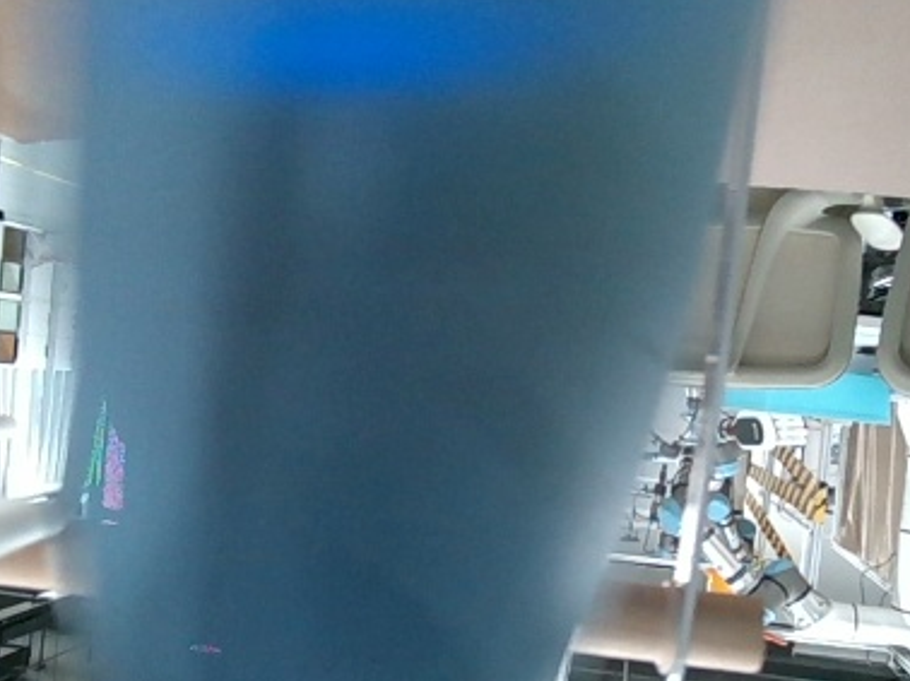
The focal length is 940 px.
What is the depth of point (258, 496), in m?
0.090
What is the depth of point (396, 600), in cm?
9.5
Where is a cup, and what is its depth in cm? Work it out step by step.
Pixel: (410, 342)
Endpoints: (82, 297), (678, 325)
Span in pixels = √((678 - 82)² + (325 - 297)²) = 597 px
Physical span ≈ 6.1 cm
Depth = focal length · physical span / span in pixels = 940 · 6.1 / 597 = 9.6 cm
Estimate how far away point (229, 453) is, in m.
0.089
